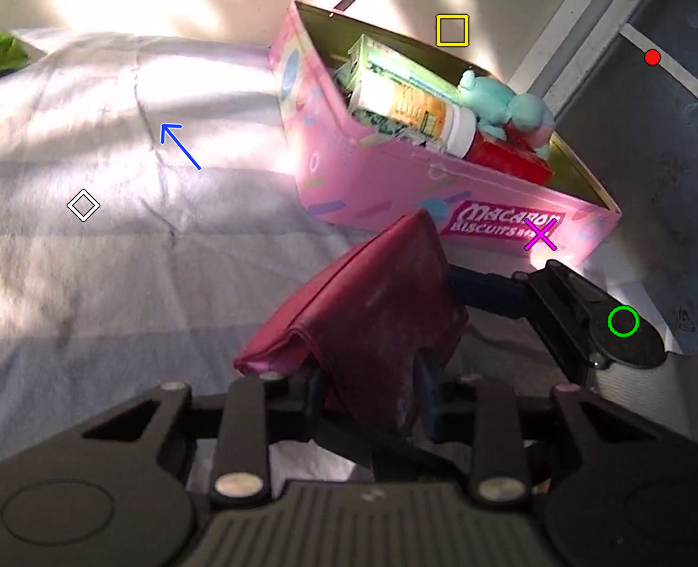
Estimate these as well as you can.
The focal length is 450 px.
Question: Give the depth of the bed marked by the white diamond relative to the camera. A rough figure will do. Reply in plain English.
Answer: It's about 21 cm away.

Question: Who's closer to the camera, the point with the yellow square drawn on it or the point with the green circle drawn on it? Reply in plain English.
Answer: That's the point with the green circle drawn on it.

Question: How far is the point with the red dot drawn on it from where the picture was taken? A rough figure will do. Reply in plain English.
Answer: 50 cm.

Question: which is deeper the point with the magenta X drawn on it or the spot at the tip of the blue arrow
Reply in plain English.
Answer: Farther: the point with the magenta X drawn on it

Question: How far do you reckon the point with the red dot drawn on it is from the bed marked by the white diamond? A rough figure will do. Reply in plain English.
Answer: They're about 74 cm apart.

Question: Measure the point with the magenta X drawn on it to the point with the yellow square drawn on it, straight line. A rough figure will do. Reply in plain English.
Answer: Estimated: 38 cm.

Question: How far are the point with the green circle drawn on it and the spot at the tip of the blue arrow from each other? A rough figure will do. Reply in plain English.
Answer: Roughly 31 cm in a straight line.

